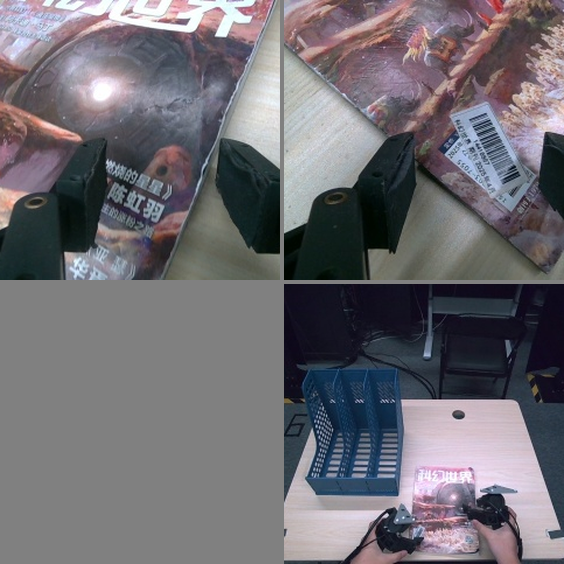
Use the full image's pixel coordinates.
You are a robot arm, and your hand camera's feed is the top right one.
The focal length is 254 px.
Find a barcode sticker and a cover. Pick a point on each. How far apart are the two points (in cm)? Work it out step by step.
Barcode sticker: at (487, 153), depth ≈ 11.6 cm
Cover: at (473, 70), depth ≈ 13.0 cm
Offset in the image plane ≈ 4.2 cm
Depth offset = 13.0 − 11.6 = 1.4 cm
Total distance = √(offset in the image plane² + depth offset²) = √(4.2² + 1.4²) = 4.4 cm
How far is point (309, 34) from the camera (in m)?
0.125
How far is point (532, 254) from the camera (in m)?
0.102
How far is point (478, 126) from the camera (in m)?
0.120
